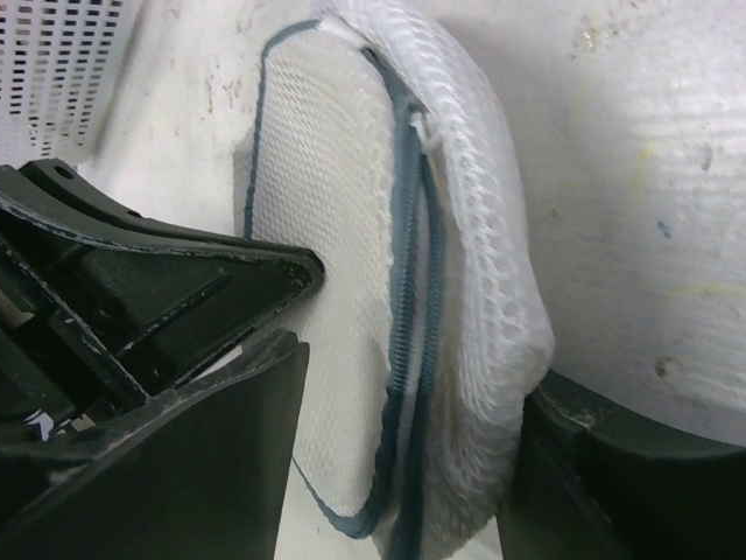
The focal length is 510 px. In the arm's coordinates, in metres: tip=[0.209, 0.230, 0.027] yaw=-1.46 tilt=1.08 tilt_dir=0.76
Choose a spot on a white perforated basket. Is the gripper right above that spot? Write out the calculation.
White perforated basket: at (44, 46)
Going straight down, the gripper lands at: (447, 330)
Offset right in the image ≈ -0.338 m
Offset up in the image ≈ 0.165 m
Image right, in the arm's axes = (cos(yaw), sin(yaw)) = (cos(-1.46), sin(-1.46)) = (0.111, -0.994)
Image up, in the arm's axes = (-sin(yaw), cos(yaw)) = (0.994, 0.111)
Move = offset right * image right + offset up * image up = -0.338 * (0.111, -0.994) + 0.165 * (0.994, 0.111) = (0.126, 0.354) m
Goal = tip + move = (0.209, 0.230) + (0.126, 0.354) = (0.335, 0.584) m
Length of the move = sqrt(0.126^2 + 0.354^2) = 0.376 m
Lined up (within 0.02 m)? 0.376 >= 0.02, so no
